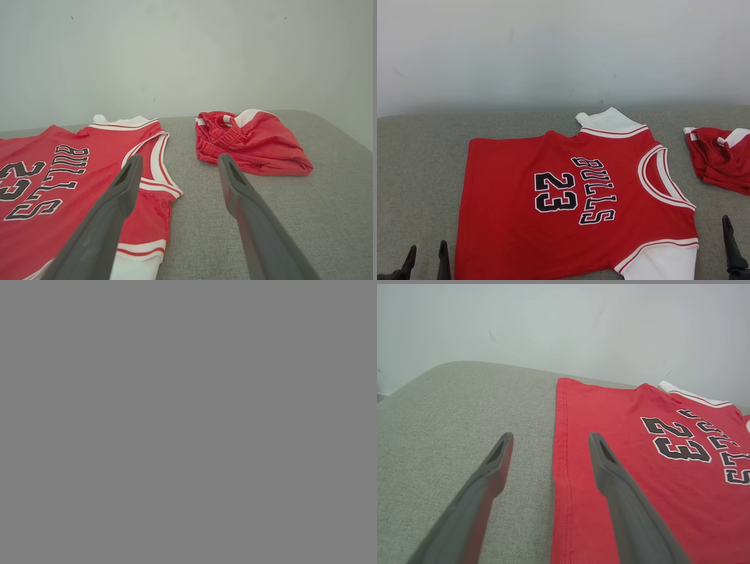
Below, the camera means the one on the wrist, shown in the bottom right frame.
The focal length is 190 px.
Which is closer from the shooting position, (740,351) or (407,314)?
(407,314)

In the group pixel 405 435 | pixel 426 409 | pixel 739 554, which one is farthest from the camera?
pixel 426 409

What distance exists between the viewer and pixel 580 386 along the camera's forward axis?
36.3 cm

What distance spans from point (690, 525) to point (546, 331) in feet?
1.74

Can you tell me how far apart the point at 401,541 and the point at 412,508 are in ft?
0.09

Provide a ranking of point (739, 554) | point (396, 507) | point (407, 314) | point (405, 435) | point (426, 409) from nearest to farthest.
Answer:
point (396, 507) < point (739, 554) < point (405, 435) < point (426, 409) < point (407, 314)

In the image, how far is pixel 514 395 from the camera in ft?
1.02

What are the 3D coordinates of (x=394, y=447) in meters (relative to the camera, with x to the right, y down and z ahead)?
(-0.198, 0.028, 0.201)

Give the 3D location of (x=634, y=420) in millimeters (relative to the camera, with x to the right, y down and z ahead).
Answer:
(108, -5, 298)

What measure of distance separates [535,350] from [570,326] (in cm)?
12.2

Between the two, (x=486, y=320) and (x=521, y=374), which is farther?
(x=486, y=320)

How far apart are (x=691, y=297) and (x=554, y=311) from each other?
354 mm

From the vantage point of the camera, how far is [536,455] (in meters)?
0.22

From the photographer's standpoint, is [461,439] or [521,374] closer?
[461,439]

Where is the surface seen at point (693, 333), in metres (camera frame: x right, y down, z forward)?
(0.364, -0.254, 0.534)

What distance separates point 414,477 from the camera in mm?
178

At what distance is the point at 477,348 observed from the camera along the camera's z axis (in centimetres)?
56.1

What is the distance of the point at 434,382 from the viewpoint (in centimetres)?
32.4

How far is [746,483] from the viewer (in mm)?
240

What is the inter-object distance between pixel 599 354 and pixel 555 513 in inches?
20.03

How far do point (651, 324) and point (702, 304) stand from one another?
135 millimetres

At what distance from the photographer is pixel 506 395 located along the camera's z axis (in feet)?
1.00

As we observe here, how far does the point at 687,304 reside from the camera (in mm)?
492
